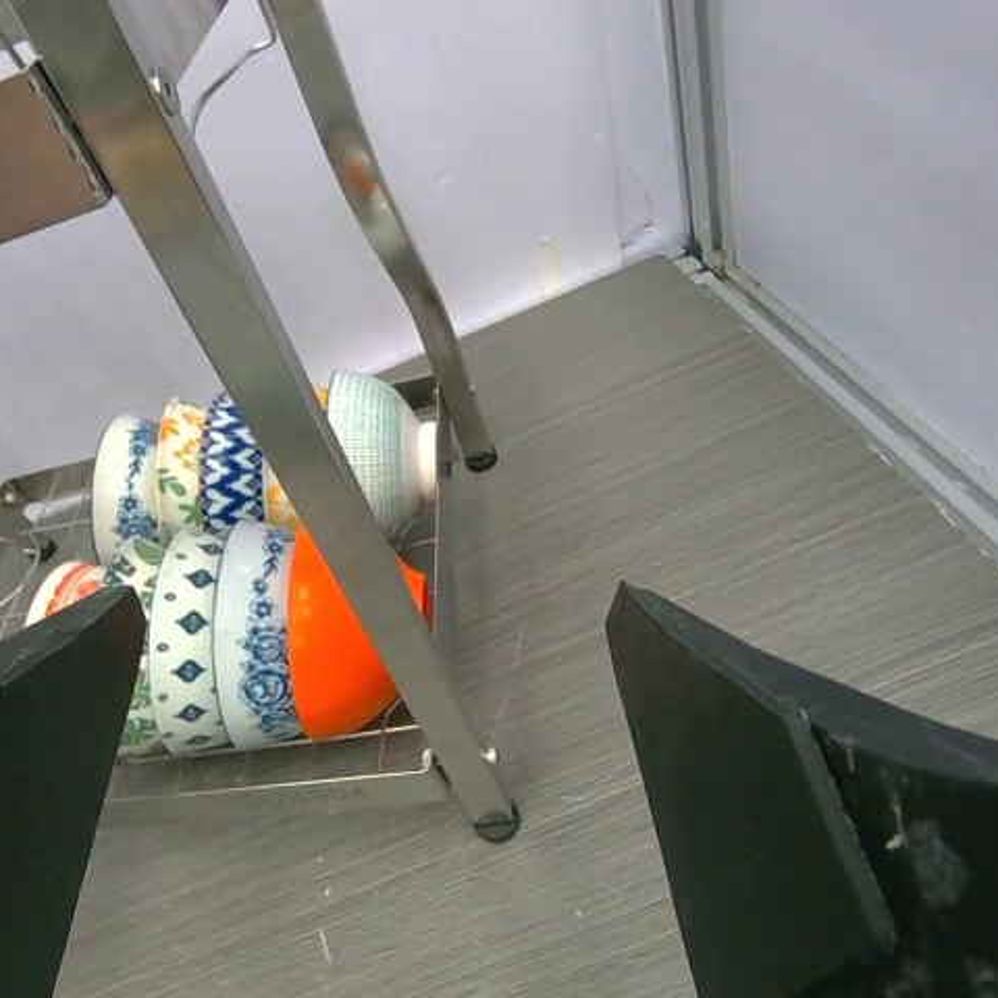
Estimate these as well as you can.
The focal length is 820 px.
**does the plain orange bowl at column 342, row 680 fall within 0.41 metres of gripper tips
Answer yes or no.**
Yes

